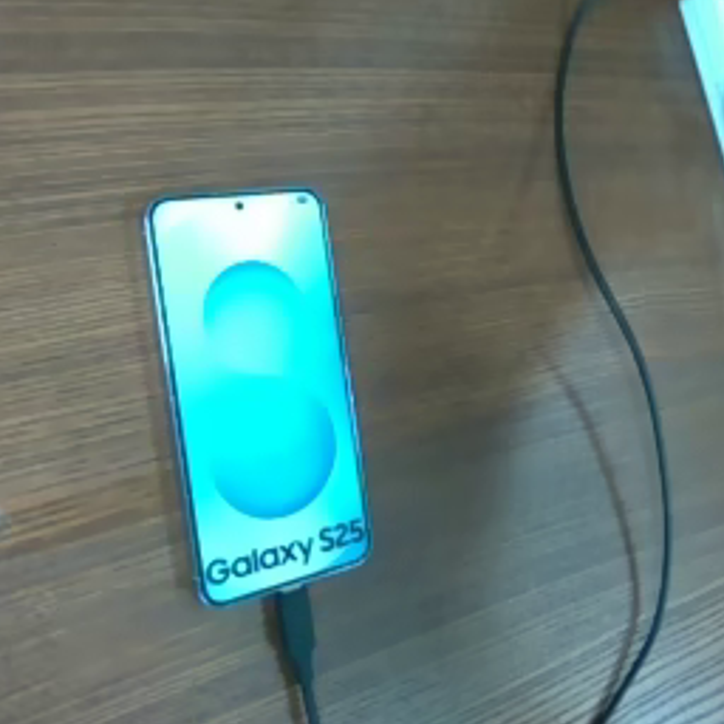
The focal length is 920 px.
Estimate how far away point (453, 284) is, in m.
0.399
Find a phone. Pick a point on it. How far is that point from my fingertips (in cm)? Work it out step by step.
Where the fingertips would meet: pixel (411, 609), depth ≈ 9.5 cm
Phone: pixel (238, 244), depth ≈ 33.5 cm
Forward = object depth - fingertip depth = 33.5 - 9.5 = 24.0 cm
Right of the fingertips ≈ -6.5 cm
Down from the fingertips ≈ -4.9 cm
Straight-line distance = √(forward² + right² + down²) = √(24.0² + (-6.5)² + (-4.9)²) = 25.3 cm
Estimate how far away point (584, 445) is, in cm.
43.2
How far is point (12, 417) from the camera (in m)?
0.295
